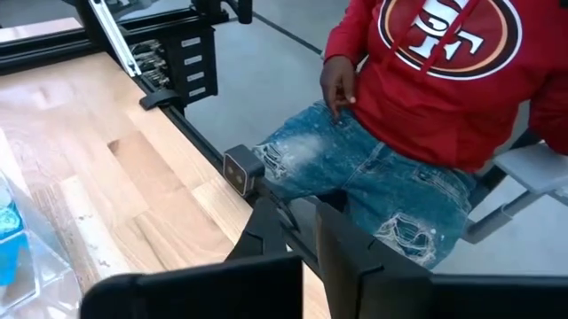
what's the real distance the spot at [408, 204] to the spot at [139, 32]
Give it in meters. 0.671
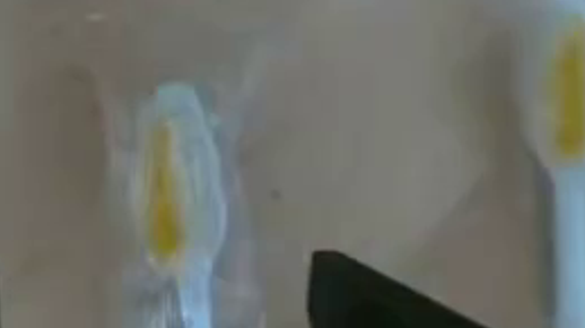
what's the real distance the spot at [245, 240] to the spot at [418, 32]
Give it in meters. 0.049
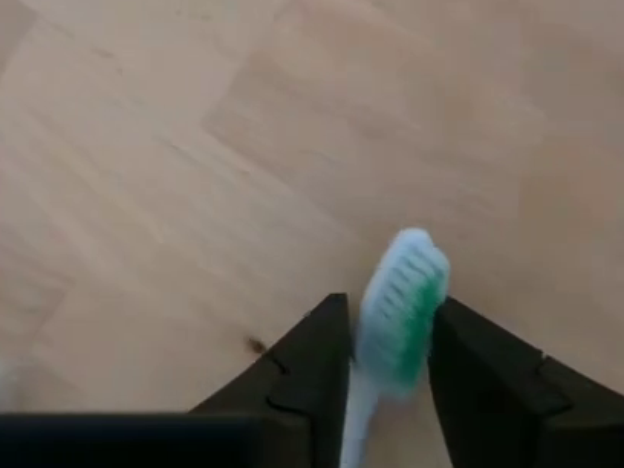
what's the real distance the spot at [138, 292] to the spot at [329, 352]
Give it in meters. 0.062
